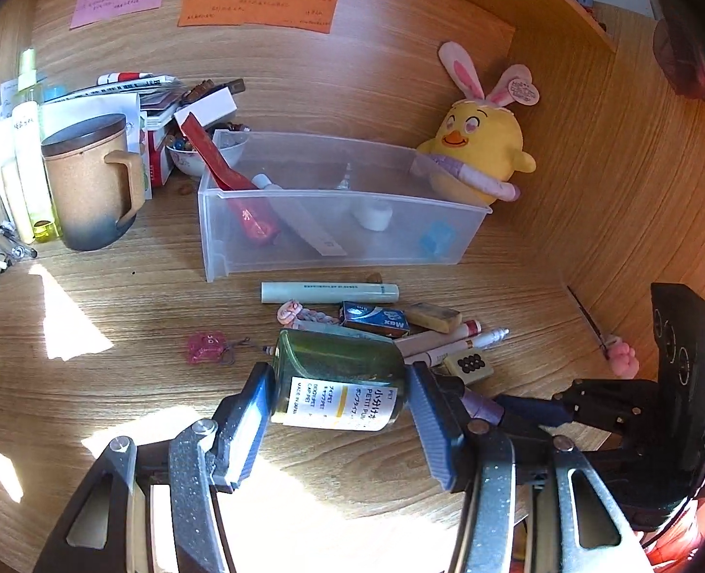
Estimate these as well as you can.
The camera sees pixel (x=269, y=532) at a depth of 104 mm.
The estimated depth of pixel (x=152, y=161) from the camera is 260 mm.
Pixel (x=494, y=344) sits 234 mm from the camera.
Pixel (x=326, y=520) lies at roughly 115 mm from the camera.
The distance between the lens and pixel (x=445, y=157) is 366 mm.
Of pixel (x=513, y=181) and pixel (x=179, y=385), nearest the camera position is pixel (x=179, y=385).
